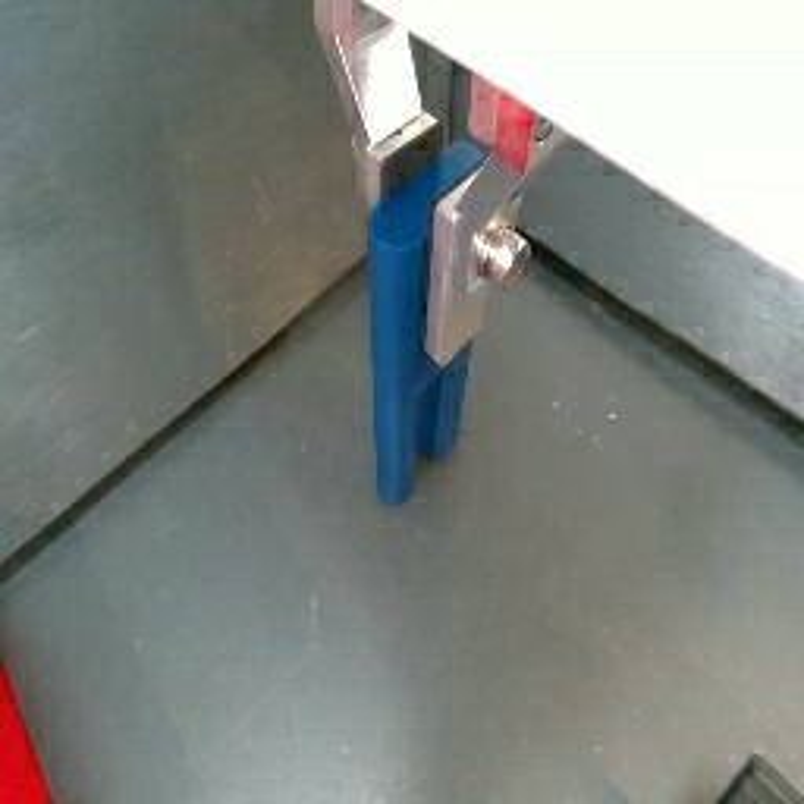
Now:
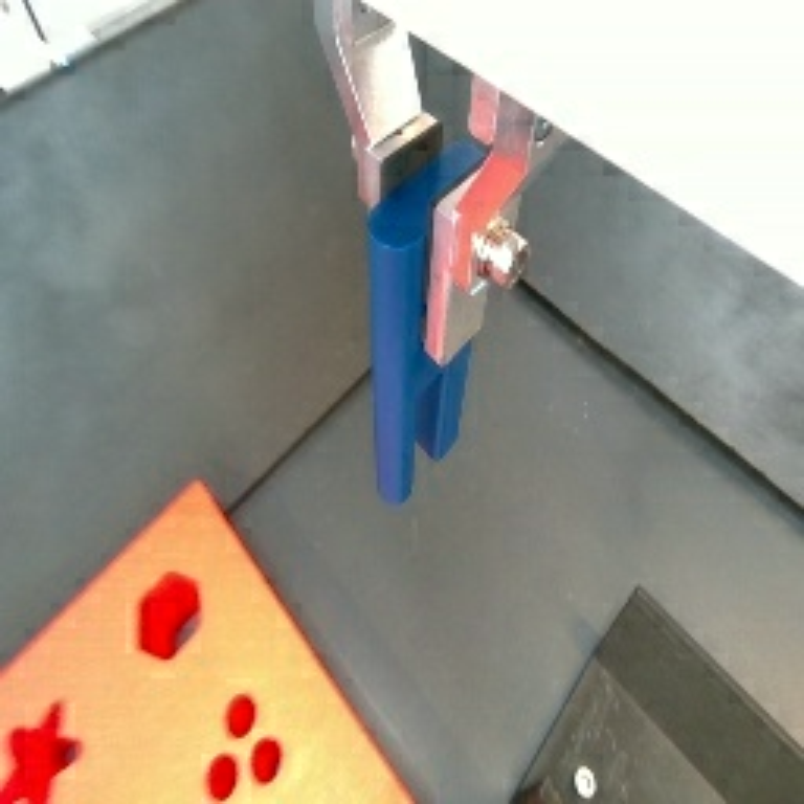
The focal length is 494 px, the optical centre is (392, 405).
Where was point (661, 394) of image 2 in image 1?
[730, 382]
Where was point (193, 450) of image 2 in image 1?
out of view
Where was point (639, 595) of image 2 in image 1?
[756, 776]
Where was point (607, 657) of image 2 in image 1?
out of view
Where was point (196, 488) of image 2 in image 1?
out of view
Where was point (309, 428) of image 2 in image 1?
[158, 438]
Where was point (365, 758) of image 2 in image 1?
out of view
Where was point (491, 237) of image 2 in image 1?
moved
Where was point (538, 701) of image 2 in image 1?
out of view
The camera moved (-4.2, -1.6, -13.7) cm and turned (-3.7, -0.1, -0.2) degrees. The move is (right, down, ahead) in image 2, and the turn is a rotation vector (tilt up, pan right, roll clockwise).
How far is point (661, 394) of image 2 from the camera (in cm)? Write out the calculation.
Same point in image 1: (730, 382)
Lens distortion: small
Without the rotation = (730, 382) rotated by (3.7, 0.1, 0.2) degrees = (733, 351)
Parallax in x = 733 - 661 = 72 px
Pixels from centre = 733 - 392 = 341 px
Depth = (focal length × move right - pixels from centre × move ahead) / parallax = (494 × (-4.2) - 341 × (-13.7)) / 72 = (-2074.8 - (-4671.7)) / 72 = 2596.9 / 72 = 36.1 cm
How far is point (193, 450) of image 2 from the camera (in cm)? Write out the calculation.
Same point in image 1: out of view, so can't triangulate
Estimated depth ≈ 31.1 cm
